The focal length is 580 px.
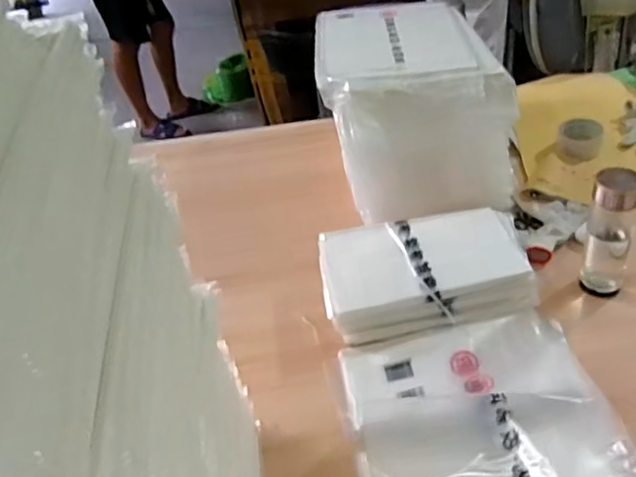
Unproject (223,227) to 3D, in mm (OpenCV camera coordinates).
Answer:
(-175, -19, 1194)

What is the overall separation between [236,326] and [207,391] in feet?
1.132

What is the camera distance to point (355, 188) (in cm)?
100.5

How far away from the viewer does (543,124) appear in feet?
3.746

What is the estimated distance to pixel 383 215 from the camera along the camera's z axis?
1.013m

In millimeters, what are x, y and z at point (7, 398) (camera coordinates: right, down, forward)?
(-101, 54, 215)

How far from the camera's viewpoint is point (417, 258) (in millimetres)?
856

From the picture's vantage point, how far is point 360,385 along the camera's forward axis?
767 mm

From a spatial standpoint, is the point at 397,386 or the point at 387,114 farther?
the point at 387,114

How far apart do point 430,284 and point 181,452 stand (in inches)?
19.11

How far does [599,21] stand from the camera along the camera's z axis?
1.386m

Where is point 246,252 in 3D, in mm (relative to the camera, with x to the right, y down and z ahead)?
(-134, 30, 1212)

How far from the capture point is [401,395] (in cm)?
72.9

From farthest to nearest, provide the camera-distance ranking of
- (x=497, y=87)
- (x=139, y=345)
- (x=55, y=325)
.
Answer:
(x=497, y=87)
(x=139, y=345)
(x=55, y=325)

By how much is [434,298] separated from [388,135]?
301 mm

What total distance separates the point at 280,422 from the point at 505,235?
1.421 feet

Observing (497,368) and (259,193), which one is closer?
(497,368)

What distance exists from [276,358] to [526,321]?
0.356 metres

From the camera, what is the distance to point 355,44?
1.101 meters

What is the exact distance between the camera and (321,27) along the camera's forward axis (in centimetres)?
120.9

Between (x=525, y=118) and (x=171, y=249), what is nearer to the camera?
(x=171, y=249)

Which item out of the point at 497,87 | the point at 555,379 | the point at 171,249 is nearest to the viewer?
the point at 171,249

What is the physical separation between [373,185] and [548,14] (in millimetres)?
855
